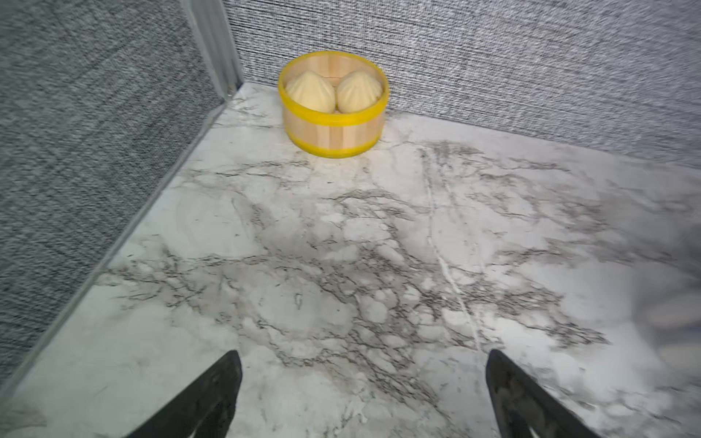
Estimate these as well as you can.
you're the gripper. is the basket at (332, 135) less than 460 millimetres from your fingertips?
Yes
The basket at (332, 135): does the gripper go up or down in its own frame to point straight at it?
Up
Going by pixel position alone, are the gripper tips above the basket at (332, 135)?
No
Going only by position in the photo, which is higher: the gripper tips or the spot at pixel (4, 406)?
The gripper tips
